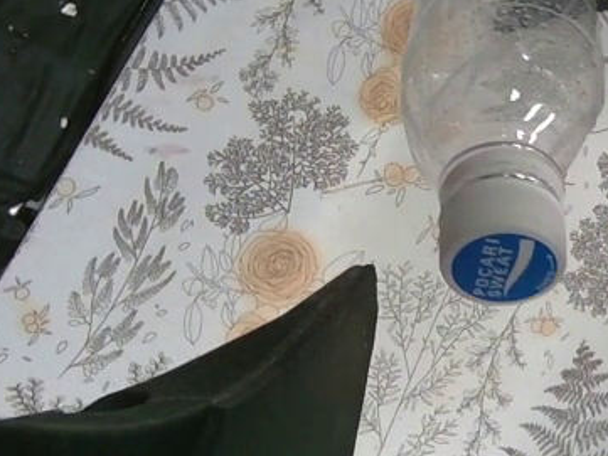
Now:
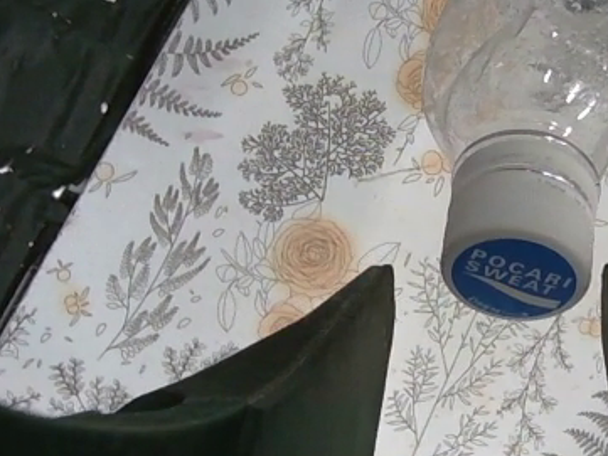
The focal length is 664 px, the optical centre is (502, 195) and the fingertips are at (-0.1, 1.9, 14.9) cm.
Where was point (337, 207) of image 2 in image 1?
[303, 219]
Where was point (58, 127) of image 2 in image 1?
[14, 142]
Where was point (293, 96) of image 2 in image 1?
[259, 111]
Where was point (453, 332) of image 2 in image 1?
[415, 336]
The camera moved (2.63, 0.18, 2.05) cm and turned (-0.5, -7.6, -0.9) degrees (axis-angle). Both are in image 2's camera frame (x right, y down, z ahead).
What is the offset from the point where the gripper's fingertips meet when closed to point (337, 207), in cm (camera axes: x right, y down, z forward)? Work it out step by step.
Same point in image 1: (303, 219)
Lens distortion: small
Without the rotation = (303, 219) rotated by (0.5, 7.6, 0.9) degrees = (396, 210)
Shift in x = 396 - 337 = 59 px
Pixels from centre = 396 - 502 = -106 px
Depth = (focal length · move right - pixels from centre · move ahead) / shift = (664 · 2.63 - (-106) · 2.05) / 59 = (1746.32 - (-217.3)) / 59 = 1963.62 / 59 = 33.3 cm
Right of the camera = (x - centre x) · depth / focal length = (337 - 502) · 33.3 / 664 = -8.3 cm
Down from the camera = (y - centre y) · depth / focal length = (207 - 195) · 33.3 / 664 = 0.6 cm
From the fingertips = (right, down, depth) - fingertips = (-8.3, 0.6, 33.3) - (-0.1, 1.9, 14.9) = (-8.2, -1.3, 18.4) cm
Would closing now pinch that exact spot? no
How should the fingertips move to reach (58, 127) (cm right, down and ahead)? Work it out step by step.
Same point in image 1: (14, 142)
Lens distortion: small
Without the rotation = (14, 142) rotated by (0.5, 7.6, 0.9) degrees = (139, 134)
Shift in x = 139 - 58 = 81 px
Pixels from centre = 139 - 502 = -363 px
Depth = (focal length · move right - pixels from centre · move ahead) / shift = (664 · 2.63 - (-363) · 2.05) / 81 = (1746.32 - (-744.15)) / 81 = 2490.47 / 81 = 30.7 cm
Right of the camera ≈ -20.8 cm
Down from the camera ≈ -3.2 cm
From the fingertips = (right, down, depth) - fingertips = (-20.8, -3.2, 30.7) - (-0.1, 1.9, 14.9) = (-20.7, -5.1, 15.8) cm
Would closing now pinch that exact spot? no
